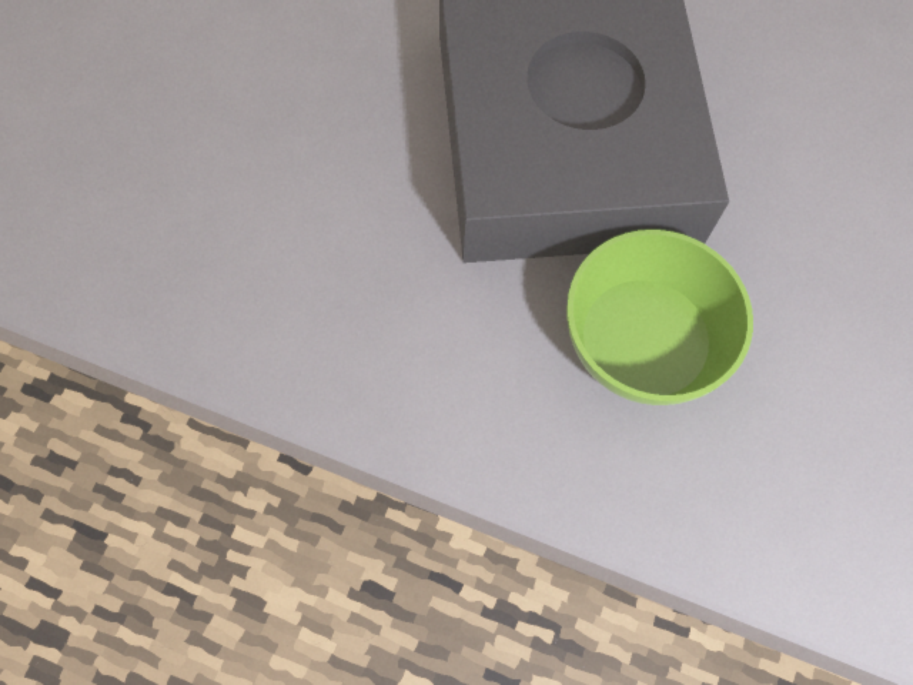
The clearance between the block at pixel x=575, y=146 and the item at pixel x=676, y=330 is 0.005 metres.
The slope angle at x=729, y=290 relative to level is 79°.
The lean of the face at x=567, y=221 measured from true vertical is 0°.
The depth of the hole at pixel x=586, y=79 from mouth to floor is 0.007 metres.
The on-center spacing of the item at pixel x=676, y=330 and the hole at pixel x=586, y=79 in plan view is 0.093 metres.
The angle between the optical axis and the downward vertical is 21°.
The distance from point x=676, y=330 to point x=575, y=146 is 0.078 metres.
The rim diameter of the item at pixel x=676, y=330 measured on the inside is 0.061 metres.
